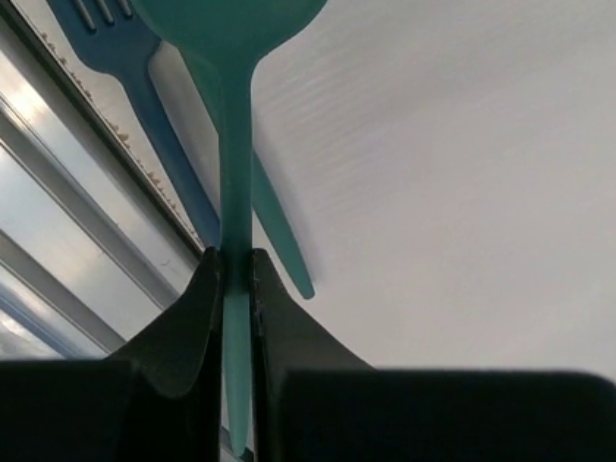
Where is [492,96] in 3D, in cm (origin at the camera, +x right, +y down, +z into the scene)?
(5.6, -4.1, 17.9)

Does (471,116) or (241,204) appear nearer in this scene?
(241,204)

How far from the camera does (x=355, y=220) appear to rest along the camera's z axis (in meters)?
0.203

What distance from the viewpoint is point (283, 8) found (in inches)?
4.24

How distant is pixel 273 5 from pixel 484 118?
0.100m

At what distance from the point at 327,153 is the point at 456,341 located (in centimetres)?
13.8

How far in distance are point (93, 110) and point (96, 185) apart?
25 mm

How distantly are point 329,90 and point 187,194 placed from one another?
0.166 ft

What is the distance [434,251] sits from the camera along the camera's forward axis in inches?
8.90

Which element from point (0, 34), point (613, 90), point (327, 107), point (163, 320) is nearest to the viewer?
point (163, 320)

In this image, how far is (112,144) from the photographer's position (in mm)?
157

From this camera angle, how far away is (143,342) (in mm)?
85

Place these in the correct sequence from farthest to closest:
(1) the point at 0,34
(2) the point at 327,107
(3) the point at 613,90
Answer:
(3) the point at 613,90
(2) the point at 327,107
(1) the point at 0,34

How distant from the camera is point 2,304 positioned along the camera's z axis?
0.611 feet

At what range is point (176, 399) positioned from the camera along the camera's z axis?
4.3 centimetres

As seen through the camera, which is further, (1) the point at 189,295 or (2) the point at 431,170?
(2) the point at 431,170

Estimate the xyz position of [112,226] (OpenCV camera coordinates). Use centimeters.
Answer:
(-6.2, -0.1, 17.6)

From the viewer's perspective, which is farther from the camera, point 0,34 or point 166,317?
point 0,34

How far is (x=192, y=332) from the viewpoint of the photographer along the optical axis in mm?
89

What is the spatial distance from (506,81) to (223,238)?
0.102 meters

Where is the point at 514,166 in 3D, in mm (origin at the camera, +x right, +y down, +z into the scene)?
(70, -22, 203)

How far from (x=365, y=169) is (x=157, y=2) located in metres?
0.099

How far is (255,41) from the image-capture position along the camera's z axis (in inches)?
4.35
